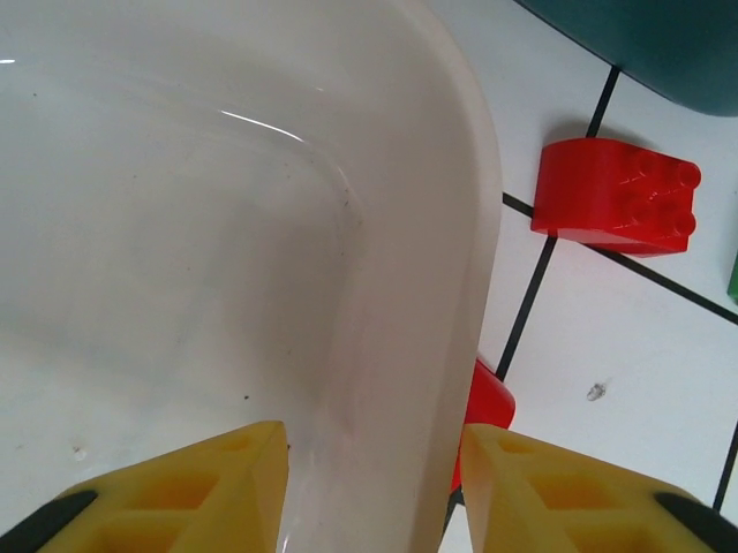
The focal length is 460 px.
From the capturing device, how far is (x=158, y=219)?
13.8 cm

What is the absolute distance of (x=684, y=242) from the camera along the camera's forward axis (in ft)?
0.496

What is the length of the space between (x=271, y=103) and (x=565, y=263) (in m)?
0.115

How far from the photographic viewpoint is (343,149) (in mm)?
148

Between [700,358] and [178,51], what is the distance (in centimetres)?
21.4

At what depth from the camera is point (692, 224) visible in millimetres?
151

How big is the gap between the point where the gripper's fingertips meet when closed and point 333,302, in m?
0.060

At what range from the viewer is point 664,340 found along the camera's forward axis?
0.554 ft

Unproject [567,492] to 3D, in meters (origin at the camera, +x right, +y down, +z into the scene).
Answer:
(0.032, 0.034, 0.072)

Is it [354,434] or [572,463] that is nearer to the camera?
[572,463]

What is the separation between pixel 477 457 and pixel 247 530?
0.132 feet

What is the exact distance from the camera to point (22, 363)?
128mm

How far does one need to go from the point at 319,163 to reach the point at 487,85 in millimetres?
67

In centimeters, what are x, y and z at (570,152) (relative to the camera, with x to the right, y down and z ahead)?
(6.9, -4.3, 15.5)

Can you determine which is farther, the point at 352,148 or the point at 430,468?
the point at 352,148

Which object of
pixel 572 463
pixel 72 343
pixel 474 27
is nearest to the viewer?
pixel 572 463

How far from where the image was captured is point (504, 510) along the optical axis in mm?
67

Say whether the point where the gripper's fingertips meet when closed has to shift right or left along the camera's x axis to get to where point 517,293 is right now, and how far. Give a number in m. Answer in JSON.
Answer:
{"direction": "right", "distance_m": 0.051}

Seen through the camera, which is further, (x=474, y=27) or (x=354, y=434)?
(x=474, y=27)

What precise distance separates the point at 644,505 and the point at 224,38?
0.525ft

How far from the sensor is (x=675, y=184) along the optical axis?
150mm

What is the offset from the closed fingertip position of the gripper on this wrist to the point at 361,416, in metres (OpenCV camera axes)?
(-0.003, 0.007, 0.043)

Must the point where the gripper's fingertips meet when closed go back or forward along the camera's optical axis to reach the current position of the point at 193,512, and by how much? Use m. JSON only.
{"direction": "back", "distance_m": 0.034}

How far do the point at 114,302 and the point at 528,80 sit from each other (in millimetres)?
159

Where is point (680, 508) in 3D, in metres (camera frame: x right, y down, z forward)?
(0.042, 0.031, 0.060)

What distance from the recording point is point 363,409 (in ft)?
0.450

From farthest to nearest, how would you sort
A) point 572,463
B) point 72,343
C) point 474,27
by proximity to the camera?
point 474,27
point 72,343
point 572,463
